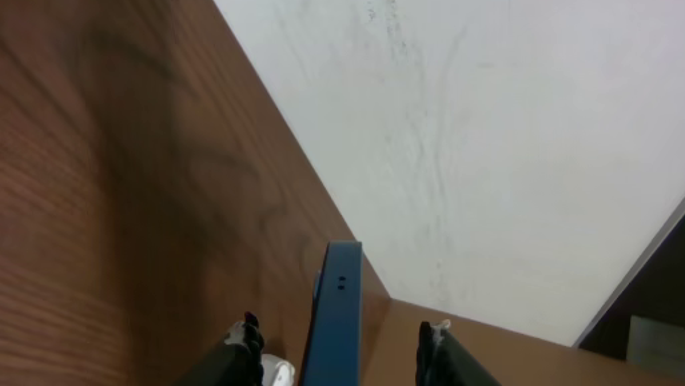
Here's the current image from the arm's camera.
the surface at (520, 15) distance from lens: 252 mm.
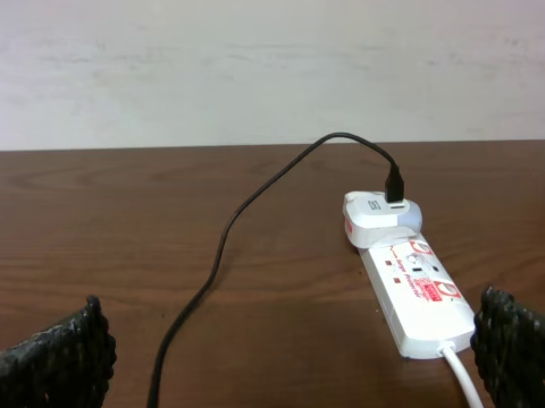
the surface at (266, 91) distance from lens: 571 mm.
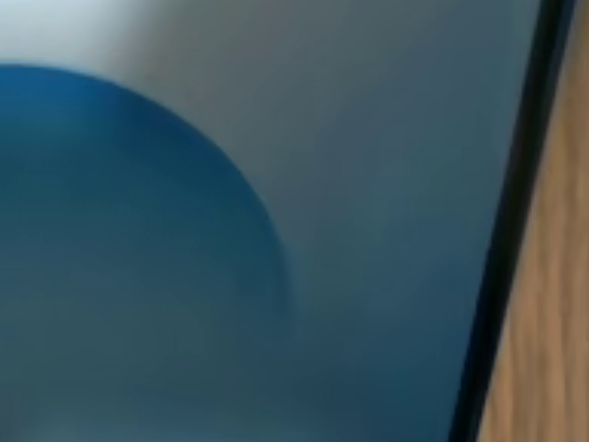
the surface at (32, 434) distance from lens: 81 mm.
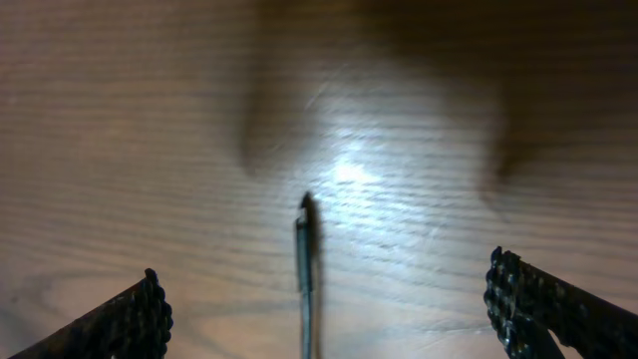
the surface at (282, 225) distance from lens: 134 mm.
